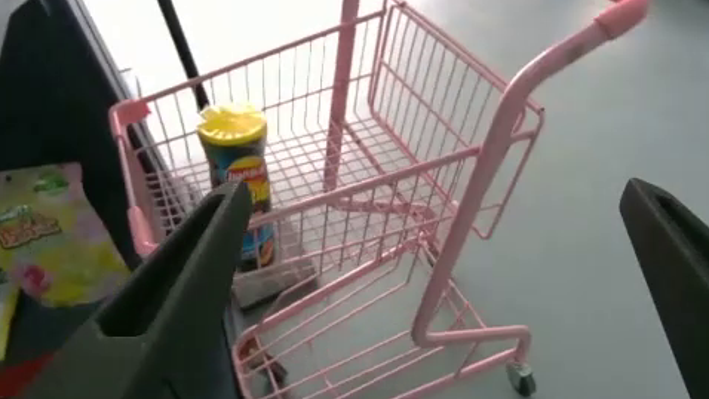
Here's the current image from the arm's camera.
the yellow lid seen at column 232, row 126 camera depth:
50.0 centimetres
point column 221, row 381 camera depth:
102.6 centimetres
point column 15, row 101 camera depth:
75.2 centimetres
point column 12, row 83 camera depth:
73.5 centimetres
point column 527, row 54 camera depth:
232.0 centimetres
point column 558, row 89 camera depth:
197.8 centimetres
